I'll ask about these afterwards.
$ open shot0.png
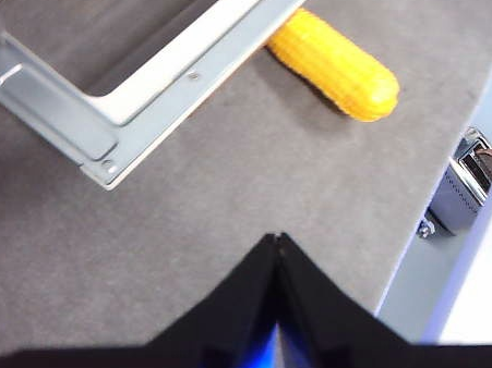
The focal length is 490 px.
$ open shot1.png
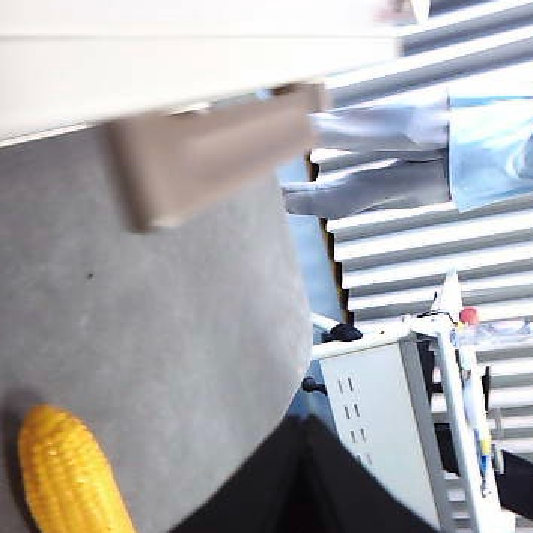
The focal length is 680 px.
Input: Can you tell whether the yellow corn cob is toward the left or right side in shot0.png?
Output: right
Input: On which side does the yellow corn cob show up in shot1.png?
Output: left
